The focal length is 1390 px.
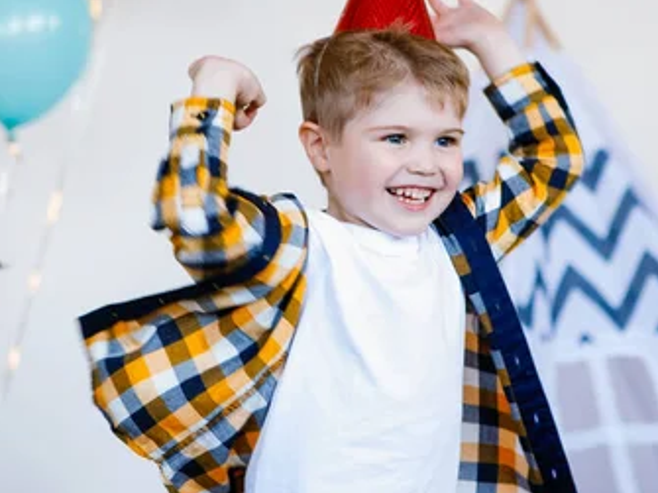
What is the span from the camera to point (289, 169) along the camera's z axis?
307cm

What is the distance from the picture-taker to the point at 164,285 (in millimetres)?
3064

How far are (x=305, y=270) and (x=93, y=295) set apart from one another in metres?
1.61

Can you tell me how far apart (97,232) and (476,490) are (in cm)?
154

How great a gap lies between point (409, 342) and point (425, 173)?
0.18 metres

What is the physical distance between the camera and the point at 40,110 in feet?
8.24

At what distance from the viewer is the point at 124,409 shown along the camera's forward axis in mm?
1477

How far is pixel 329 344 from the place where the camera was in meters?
1.50

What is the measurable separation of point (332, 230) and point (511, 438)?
356mm

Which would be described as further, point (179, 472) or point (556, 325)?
point (556, 325)

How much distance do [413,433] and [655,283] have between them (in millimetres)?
1221

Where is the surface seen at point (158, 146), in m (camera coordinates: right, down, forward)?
(-0.38, -0.22, 3.05)

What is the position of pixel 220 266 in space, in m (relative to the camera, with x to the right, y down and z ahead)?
(-0.11, 0.02, 1.40)

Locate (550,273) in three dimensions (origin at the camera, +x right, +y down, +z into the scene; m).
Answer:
(0.41, 0.05, 2.62)

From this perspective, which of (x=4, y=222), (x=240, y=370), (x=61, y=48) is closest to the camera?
(x=240, y=370)

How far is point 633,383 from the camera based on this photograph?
258cm

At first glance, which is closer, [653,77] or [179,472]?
[179,472]

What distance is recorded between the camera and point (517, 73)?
5.69 ft

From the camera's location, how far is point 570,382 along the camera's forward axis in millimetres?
2575

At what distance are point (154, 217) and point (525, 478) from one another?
575 millimetres

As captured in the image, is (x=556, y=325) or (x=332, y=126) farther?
(x=556, y=325)

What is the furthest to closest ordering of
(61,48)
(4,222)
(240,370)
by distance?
(4,222) → (61,48) → (240,370)

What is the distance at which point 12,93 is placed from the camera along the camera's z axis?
7.99ft
